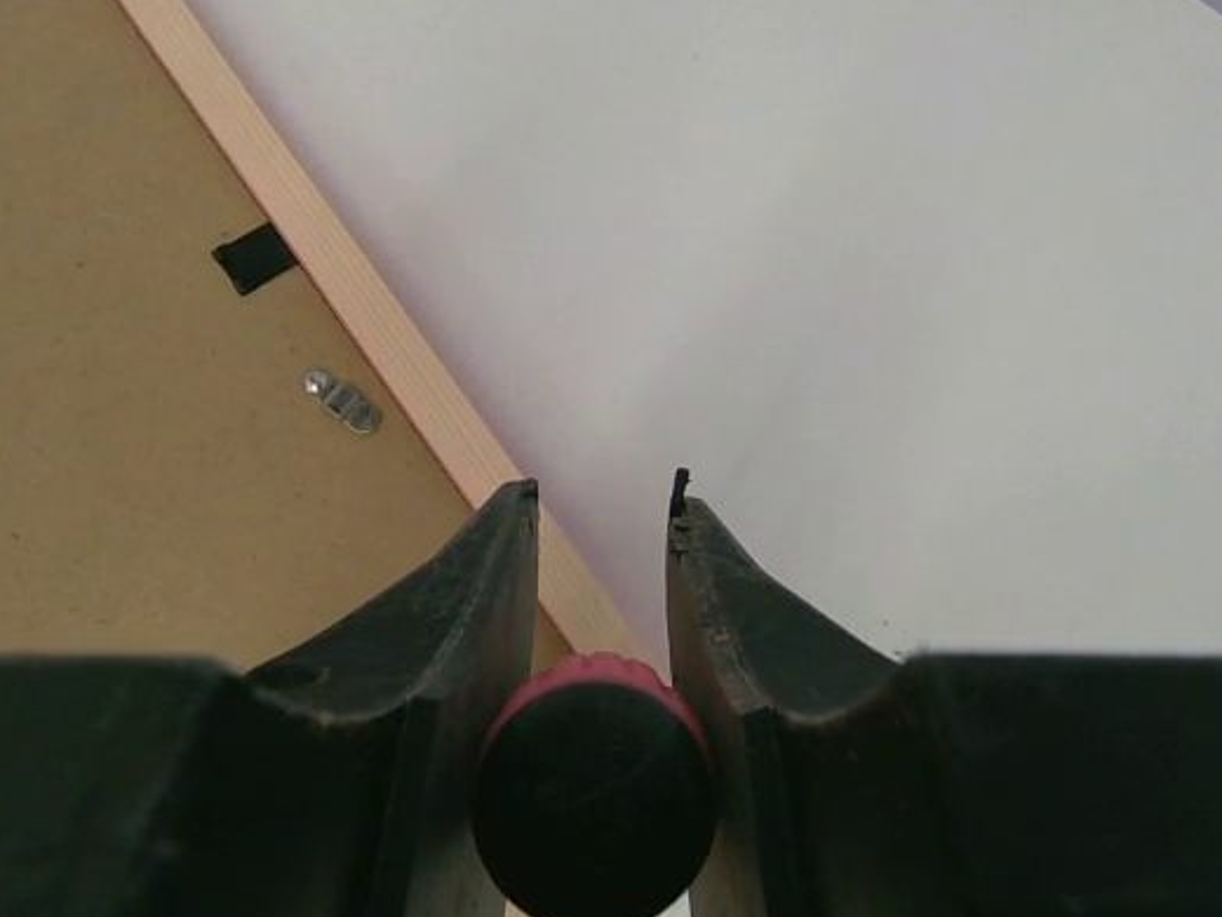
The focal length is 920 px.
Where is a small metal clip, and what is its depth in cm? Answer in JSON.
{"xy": [339, 398], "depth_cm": 23.3}
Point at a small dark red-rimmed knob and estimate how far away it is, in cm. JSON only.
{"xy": [595, 817], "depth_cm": 8.3}
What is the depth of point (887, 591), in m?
0.252
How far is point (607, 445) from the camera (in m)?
0.247
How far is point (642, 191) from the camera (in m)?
0.270
